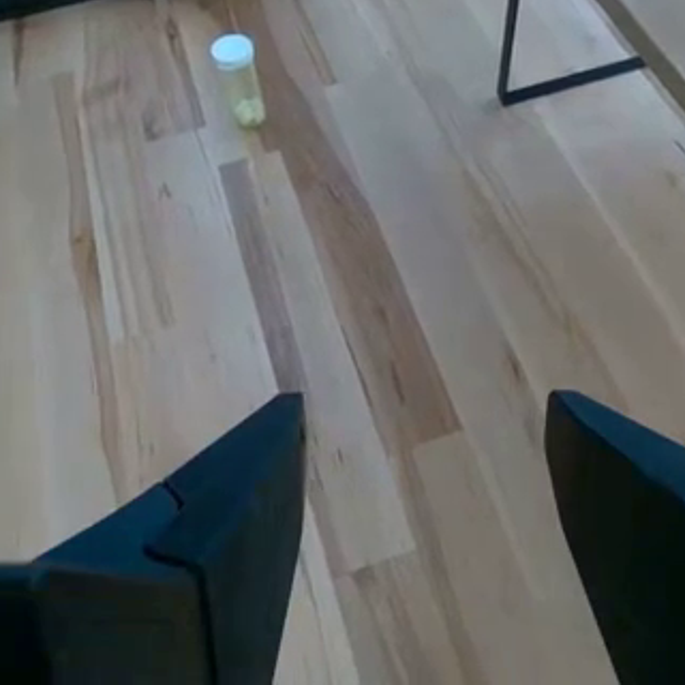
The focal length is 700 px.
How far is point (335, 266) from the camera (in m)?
0.42
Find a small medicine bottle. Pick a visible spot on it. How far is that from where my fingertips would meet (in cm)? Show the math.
Where the fingertips would meet: at (439, 422), depth ~ 10.9 cm
Small medicine bottle: at (232, 50), depth ~ 44.4 cm
Ahead = object depth - fingertip depth = 44.4 - 10.9 = 33.5 cm
Right of the fingertips ~ -10.0 cm
Down from the fingertips ~ -18.2 cm
Distance = sqrt(ahead**2 + right**2 + down**2) = sqrt(33.5**2 + (-10.0)**2 + (-18.2)**2) = 39.4 cm
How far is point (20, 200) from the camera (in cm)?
46.2
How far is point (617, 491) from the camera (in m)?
0.08
